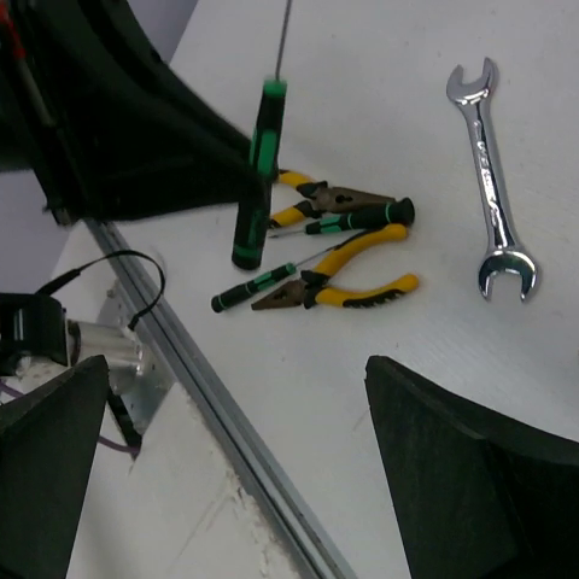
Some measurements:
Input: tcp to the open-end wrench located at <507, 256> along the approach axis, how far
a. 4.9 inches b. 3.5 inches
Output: a.
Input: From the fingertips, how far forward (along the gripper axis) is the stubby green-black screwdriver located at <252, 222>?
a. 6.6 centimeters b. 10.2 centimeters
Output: b.
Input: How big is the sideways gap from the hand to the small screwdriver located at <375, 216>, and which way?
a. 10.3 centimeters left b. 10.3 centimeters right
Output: b.
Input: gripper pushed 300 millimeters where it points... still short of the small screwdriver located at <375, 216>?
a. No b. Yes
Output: a.
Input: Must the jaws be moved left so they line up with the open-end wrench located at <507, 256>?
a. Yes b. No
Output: b.
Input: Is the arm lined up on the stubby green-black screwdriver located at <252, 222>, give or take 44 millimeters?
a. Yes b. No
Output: a.
